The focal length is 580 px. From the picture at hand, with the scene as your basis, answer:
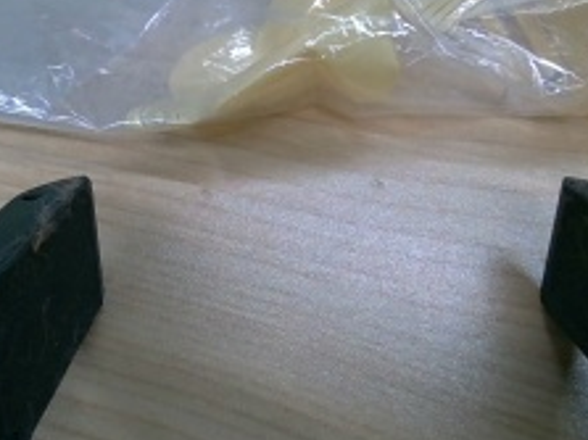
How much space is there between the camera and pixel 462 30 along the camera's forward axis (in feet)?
0.347

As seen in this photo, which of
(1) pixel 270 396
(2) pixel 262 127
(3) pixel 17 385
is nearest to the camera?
(3) pixel 17 385

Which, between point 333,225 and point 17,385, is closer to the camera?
point 17,385

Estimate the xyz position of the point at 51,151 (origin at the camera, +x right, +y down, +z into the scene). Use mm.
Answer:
(-50, -14, 115)

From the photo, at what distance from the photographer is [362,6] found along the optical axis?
106 mm

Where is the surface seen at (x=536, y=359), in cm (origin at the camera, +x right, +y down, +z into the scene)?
(4.2, 2.4, 10.1)

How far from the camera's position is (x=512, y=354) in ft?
0.332

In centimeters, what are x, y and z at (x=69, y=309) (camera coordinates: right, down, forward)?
(-3.1, 1.2, 8.0)

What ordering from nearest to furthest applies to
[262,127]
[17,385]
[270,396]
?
[17,385]
[270,396]
[262,127]

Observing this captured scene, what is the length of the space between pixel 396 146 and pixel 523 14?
34 mm

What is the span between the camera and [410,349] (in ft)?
0.331

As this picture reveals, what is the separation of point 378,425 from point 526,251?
0.140 ft

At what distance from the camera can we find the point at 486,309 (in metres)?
0.104

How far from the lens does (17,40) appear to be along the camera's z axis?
4.94 inches

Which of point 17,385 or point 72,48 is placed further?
point 72,48

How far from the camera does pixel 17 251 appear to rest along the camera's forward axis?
6.7 centimetres

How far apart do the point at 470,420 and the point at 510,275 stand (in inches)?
1.07

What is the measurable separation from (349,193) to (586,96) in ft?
0.162

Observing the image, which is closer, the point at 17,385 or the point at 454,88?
the point at 17,385

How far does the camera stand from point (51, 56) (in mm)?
124

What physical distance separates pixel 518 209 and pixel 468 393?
1.47 inches

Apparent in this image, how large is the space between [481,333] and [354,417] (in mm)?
27

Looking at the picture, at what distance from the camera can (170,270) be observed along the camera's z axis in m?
0.105
